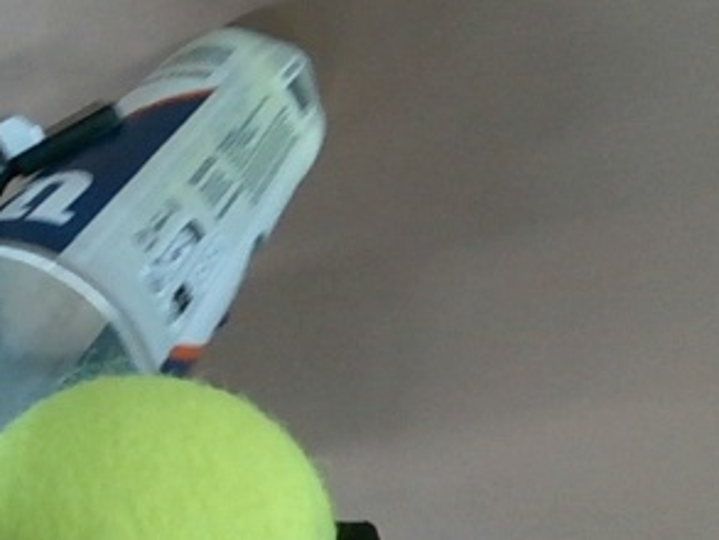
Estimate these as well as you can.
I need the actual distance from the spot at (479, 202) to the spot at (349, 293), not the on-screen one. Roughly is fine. Estimated: 75 mm.
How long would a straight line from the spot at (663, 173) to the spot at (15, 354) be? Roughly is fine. Approximately 258 mm.
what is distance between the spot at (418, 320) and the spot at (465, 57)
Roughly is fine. The distance is about 126 mm.
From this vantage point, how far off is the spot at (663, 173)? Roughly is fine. Its depth is about 391 mm.
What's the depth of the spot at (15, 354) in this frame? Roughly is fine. Approximately 264 mm.
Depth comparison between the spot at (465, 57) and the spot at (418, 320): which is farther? The spot at (418, 320) is the farther one.
